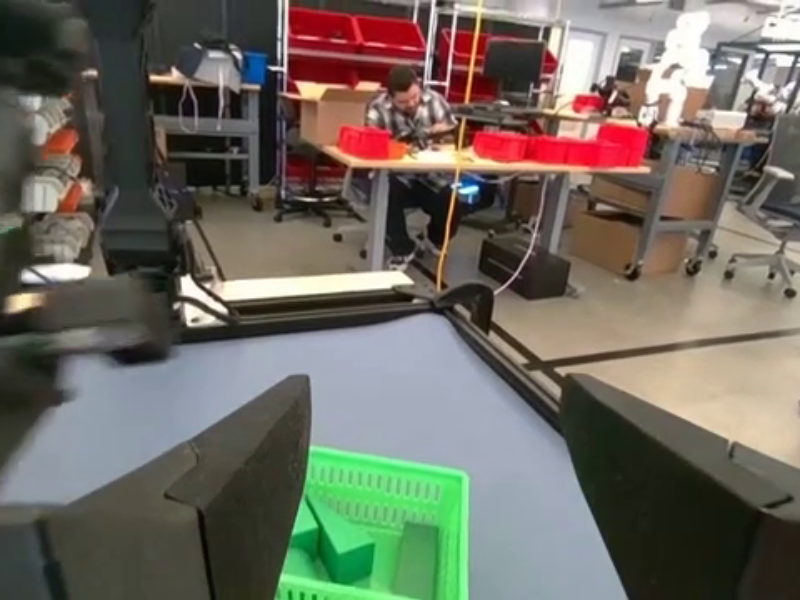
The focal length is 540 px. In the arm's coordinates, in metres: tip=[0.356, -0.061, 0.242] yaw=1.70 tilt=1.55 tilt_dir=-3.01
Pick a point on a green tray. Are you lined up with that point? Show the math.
Green tray: at (399, 484)
Going straight down, the gripper lands: below the image
Gap right in the image ~ 0.012 m
Gap up in the image ~ 0.211 m
Image right, in the arm's axes = (cos(yaw), sin(yaw)) = (cos(1.70), sin(1.70)) = (-0.129, 0.992)
Image up, in the arm's axes = (-sin(yaw), cos(yaw)) = (-0.992, -0.129)
Move = gap right * image right + gap up * image up = 0.012 * (-0.129, 0.992) + 0.211 * (-0.992, -0.129) = (-0.211, -0.015) m
New position = tip + move = (0.356, -0.061) + (-0.211, -0.015) = (0.145, -0.076) m
Distance to move = sqrt((-0.211)**2 + (-0.015)**2) = 0.212 m
Lined up (within 0.02 m)? 0.212 >= 0.02, so no
